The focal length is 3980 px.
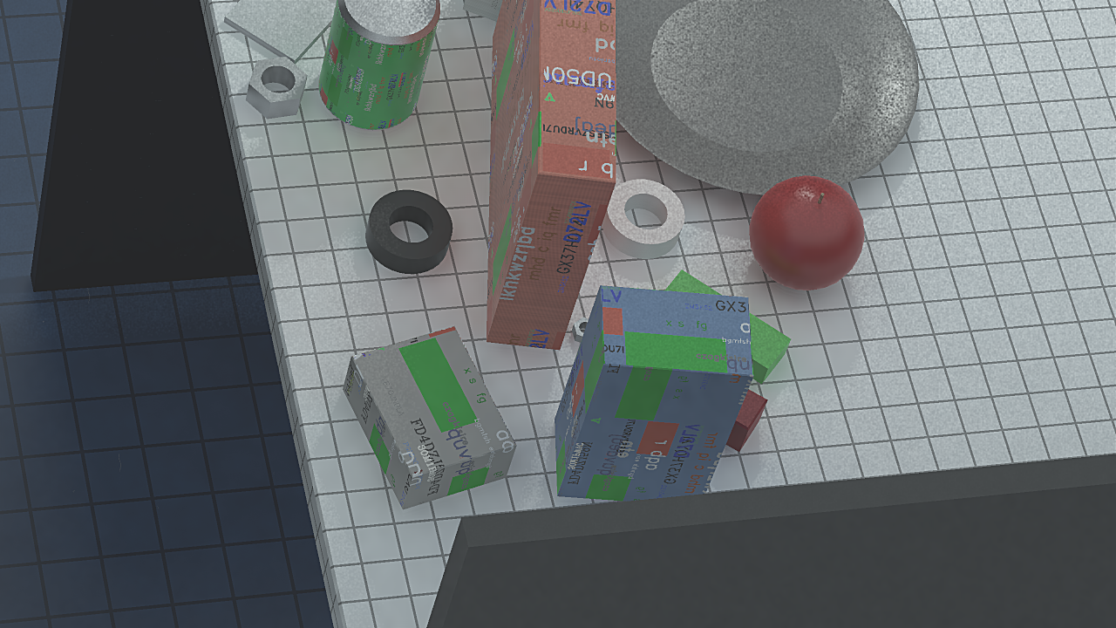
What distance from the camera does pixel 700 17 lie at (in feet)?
9.89

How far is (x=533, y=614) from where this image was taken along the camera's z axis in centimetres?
236.6

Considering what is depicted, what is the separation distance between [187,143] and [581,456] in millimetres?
1083

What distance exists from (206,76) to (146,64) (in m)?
0.06

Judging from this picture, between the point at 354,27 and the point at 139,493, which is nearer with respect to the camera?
the point at 354,27

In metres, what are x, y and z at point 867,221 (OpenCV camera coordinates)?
(0.228, -0.069, 2.939)

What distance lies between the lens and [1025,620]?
8.267 ft

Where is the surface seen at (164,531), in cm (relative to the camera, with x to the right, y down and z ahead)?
(-36.9, 20.4, 373.0)

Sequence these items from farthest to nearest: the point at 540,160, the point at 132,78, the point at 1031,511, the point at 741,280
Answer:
the point at 132,78
the point at 741,280
the point at 540,160
the point at 1031,511

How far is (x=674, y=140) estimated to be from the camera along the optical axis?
2.93m

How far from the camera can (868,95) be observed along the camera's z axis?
9.819 feet

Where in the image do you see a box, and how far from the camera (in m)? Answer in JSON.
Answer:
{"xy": [547, 161], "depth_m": 2.655}

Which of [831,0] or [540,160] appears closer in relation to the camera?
[540,160]

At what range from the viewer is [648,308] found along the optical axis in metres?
2.65

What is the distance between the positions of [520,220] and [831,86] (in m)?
0.39

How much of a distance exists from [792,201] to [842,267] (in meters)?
0.06

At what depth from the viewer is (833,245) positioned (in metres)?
2.84

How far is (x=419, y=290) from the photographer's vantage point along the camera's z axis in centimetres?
283.0
